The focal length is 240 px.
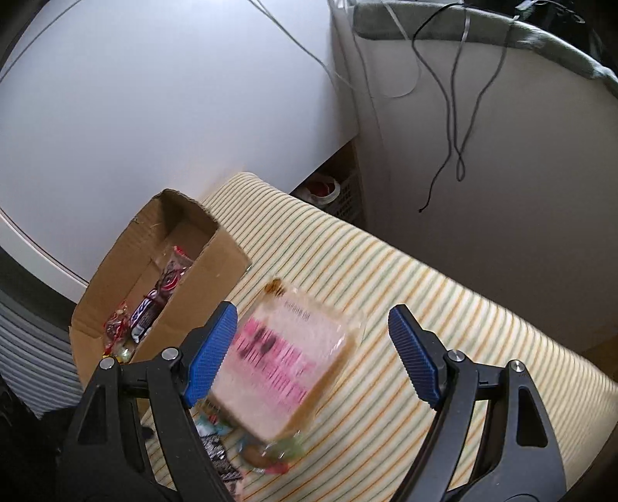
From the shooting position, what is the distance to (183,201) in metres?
0.254

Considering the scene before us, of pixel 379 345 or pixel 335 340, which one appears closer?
pixel 335 340

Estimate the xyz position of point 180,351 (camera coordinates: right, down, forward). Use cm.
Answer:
(-4.6, 3.9, 7.0)

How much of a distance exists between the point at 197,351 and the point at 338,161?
0.642m

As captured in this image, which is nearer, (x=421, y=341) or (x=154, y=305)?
(x=421, y=341)

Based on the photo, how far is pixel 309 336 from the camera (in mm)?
140

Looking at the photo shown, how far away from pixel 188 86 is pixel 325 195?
17.41 inches

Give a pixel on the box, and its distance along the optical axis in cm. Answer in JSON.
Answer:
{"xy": [216, 270], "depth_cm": 19.8}

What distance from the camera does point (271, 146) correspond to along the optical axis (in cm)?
39.2

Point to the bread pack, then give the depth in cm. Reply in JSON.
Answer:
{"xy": [286, 367], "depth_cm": 13.4}

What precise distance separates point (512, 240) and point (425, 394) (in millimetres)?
508

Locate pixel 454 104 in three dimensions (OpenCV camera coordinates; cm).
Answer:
(24.6, -23.8, 29.8)

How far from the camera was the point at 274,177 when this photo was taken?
0.433 m

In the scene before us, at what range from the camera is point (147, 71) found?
0.598ft

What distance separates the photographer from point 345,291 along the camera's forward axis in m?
0.196

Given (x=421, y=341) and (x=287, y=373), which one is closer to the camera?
(x=421, y=341)

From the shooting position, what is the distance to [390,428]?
12.6 centimetres

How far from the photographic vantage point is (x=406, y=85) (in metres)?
0.341

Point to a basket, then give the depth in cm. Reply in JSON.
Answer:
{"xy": [344, 193], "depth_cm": 65.5}

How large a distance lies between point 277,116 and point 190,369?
15.71 inches
